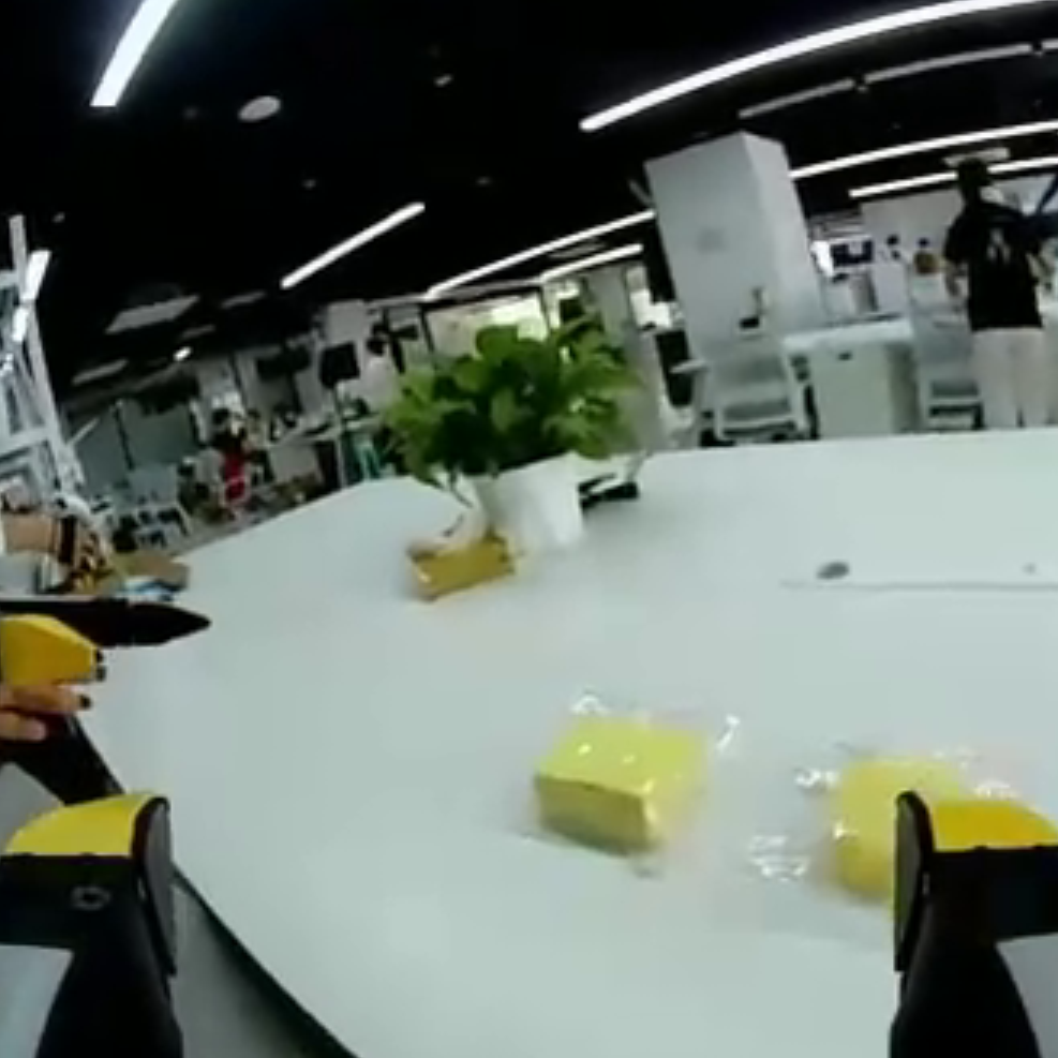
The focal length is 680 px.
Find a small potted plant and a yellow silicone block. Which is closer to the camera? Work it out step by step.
Small potted plant: pixel (496, 419), depth ≈ 83.1 cm
Yellow silicone block: pixel (615, 783), depth ≈ 36.6 cm
Comparison: 36.6 < 83.1
Closer: yellow silicone block
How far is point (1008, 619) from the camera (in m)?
0.46
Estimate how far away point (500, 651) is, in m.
0.69
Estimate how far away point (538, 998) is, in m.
0.27
